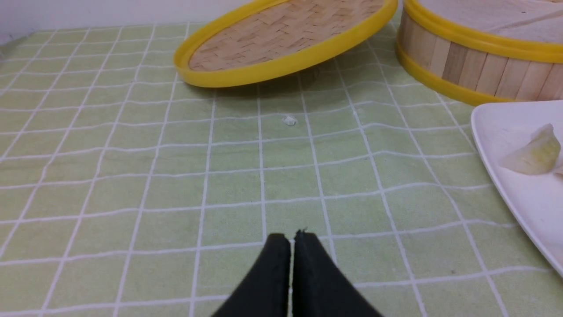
The spot at x=436, y=145 further away than the plate seen at x=524, y=198? Write 1 for yes and 0 for no.
Answer:
1
what depth is the spot at x=342, y=165 at
Answer:
The distance between the lens and the spot at x=342, y=165 is 34.6 centimeters.
Which one is closer to the lens, the spot at x=328, y=24 or the spot at x=344, y=237, in this image?
Answer:
In this photo, of the spot at x=328, y=24 and the spot at x=344, y=237, the one closer to the camera is the spot at x=344, y=237.
Straight-line distance, the spot at x=436, y=145 to the plate seen at x=524, y=198?
Answer:
The spot at x=436, y=145 and the plate seen at x=524, y=198 sit about 8.6 centimeters from each other.
Roughly how far is the spot at x=486, y=132 from the spot at x=344, y=237 in the actual scene?
Answer:
The direct distance between the spot at x=486, y=132 and the spot at x=344, y=237 works out to 17.0 centimeters.
Looking at this photo, what's the depth of the spot at x=486, y=132?
Answer:
The spot at x=486, y=132 appears at a camera distance of 35.2 centimeters.
Where along the depth axis is the spot at x=519, y=268, counting from the camera?
Answer:
The camera is separated from the spot at x=519, y=268 by 26.5 centimeters.
